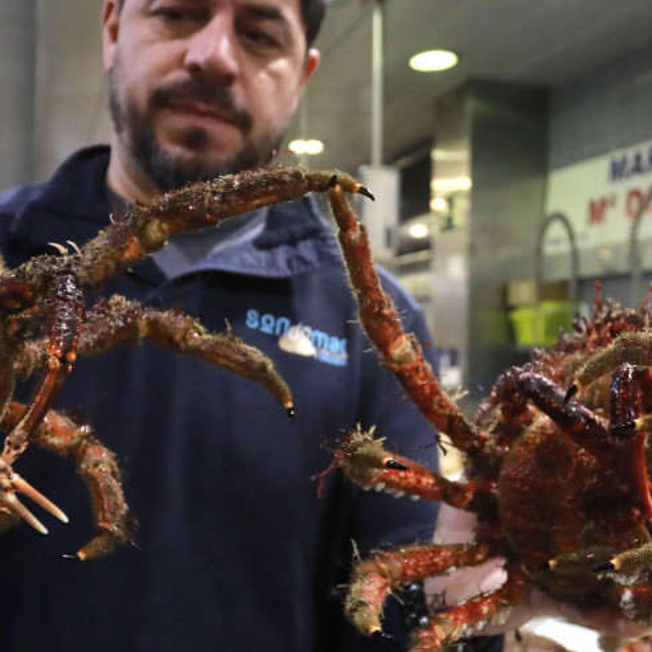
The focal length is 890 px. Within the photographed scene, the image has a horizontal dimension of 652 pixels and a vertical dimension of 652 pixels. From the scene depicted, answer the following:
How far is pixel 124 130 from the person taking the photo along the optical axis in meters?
1.32

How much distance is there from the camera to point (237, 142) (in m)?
1.30

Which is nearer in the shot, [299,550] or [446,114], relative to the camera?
[299,550]

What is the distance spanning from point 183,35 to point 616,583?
93 centimetres

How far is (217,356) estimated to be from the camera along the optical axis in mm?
825

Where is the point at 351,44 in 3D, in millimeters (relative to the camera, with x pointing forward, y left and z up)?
(3228, -98, 993)

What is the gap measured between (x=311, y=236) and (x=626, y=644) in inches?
43.8

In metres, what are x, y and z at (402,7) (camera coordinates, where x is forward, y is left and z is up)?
(3.76, -0.33, 1.32)

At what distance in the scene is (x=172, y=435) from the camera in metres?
1.25

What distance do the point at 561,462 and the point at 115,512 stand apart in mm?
420

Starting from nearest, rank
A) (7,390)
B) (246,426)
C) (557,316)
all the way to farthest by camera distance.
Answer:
(7,390) → (246,426) → (557,316)

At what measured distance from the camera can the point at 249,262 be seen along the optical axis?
1.31 meters

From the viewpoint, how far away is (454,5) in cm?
383

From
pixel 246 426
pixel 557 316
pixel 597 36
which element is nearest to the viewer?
pixel 246 426

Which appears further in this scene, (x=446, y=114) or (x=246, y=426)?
(x=446, y=114)

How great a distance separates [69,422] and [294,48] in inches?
28.5

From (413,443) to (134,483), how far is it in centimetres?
41

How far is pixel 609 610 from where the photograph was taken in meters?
0.88

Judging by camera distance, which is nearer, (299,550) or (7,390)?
(7,390)

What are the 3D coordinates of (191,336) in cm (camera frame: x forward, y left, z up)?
(82, 12, -1)

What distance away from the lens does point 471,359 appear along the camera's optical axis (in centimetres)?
491

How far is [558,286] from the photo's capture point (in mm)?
4546

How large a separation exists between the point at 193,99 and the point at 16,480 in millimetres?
755
